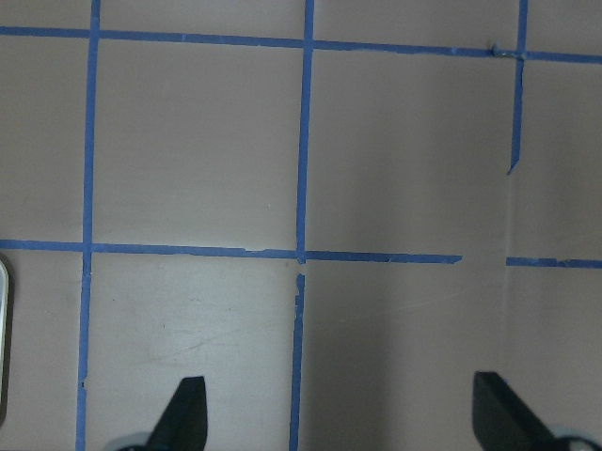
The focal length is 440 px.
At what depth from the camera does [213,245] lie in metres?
0.496

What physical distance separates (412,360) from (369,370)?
0.169 ft

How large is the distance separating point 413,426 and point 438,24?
1.525 ft

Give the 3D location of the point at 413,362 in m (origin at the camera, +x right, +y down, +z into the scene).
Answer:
(0.127, 0.156, 0.505)

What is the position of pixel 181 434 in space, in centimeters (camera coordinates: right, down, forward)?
(-3.3, 5.6, 11.7)

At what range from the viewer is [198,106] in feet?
1.620

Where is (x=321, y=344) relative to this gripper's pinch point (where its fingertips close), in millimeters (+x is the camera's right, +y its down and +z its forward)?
(8, 77, 341)

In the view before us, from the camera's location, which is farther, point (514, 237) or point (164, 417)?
point (514, 237)

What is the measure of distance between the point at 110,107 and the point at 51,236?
0.160 m

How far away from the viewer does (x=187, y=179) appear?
0.495 m

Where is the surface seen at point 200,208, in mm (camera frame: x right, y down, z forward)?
(-117, -22, 495)

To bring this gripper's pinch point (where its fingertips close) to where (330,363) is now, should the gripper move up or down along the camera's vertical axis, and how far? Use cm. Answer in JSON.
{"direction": "down", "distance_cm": 9.9}

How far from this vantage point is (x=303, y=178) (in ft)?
1.636

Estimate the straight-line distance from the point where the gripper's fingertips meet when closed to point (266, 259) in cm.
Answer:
34.3

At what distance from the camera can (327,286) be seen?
501 mm

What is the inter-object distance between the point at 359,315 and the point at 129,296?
0.863 ft

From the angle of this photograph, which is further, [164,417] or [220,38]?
[220,38]

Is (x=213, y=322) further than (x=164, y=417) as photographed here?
Yes

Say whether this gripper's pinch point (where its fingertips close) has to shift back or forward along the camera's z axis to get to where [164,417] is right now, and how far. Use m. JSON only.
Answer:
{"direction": "back", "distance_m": 0.041}

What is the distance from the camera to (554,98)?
0.506 metres

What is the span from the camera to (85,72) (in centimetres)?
48.9

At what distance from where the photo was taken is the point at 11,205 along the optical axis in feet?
1.602

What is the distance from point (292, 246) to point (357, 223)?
0.263 feet

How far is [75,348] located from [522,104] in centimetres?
58.3

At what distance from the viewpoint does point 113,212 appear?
492mm
